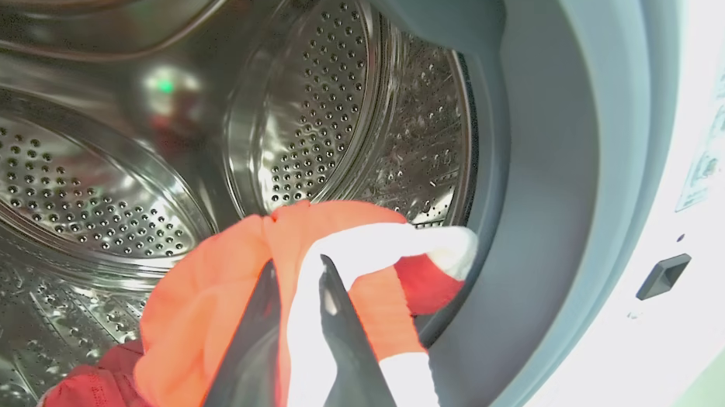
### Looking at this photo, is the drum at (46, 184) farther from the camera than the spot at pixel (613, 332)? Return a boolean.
True

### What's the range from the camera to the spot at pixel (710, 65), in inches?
3.8 inches.

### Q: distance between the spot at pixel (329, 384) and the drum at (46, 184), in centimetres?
41.1 centimetres.

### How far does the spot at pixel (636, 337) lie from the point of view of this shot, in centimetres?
18.3 centimetres.

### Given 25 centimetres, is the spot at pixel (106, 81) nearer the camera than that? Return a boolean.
False

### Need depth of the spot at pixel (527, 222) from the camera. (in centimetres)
15.2 centimetres.

